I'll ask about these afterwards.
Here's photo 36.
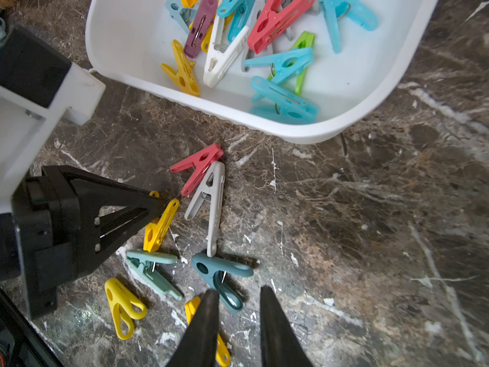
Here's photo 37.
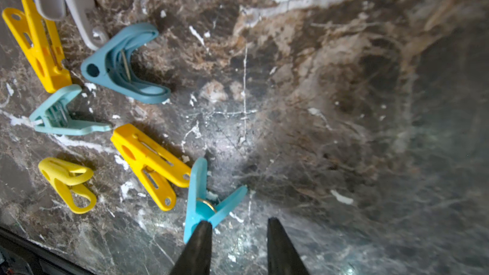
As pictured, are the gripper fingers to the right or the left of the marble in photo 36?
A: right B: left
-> B
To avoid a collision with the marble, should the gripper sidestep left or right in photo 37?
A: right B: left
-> B
